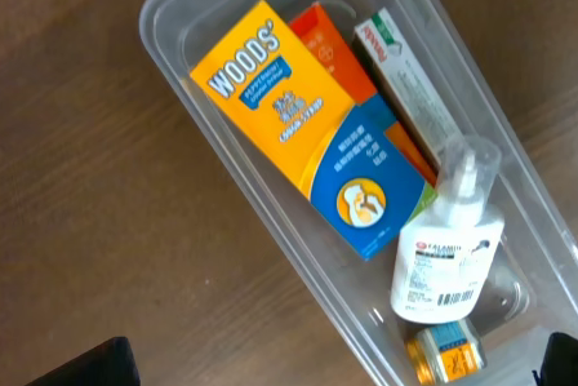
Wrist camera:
[request] Tell me the sideways distance I'd have to cover to line up with the orange box @ (314, 29). (Unit: cm)
[reply] Approximately 1.8cm left.
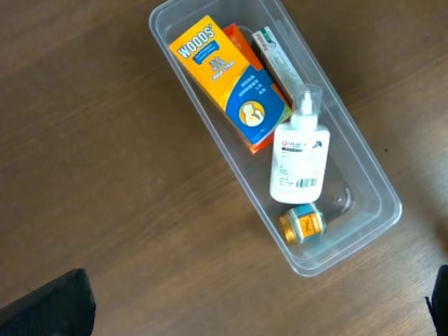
[request] Tell me the sideways distance I'd have to cover to line up with the big smooth white plastic bottle. (Unit: cm)
[reply] Approximately 3.9cm right.
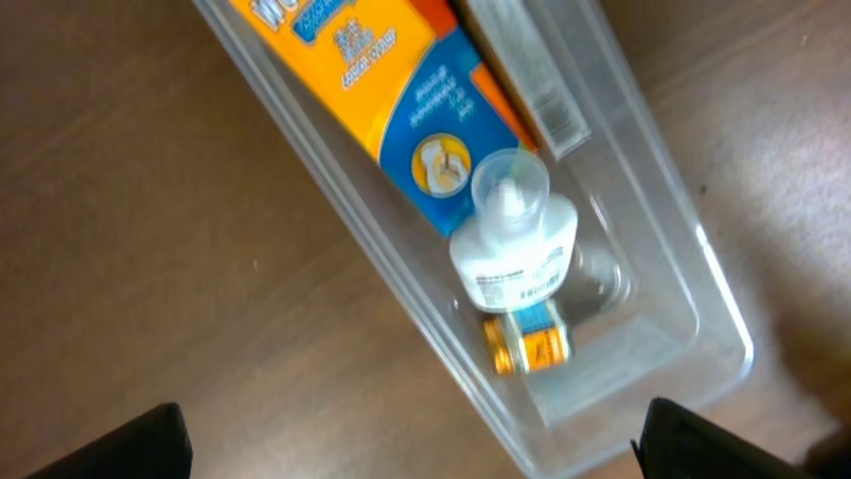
[request] Tell me the sideways distance I'd have to cover to line up with the big smooth white plastic bottle. (Unit: cm)
[reply] Approximately 4.2cm right.
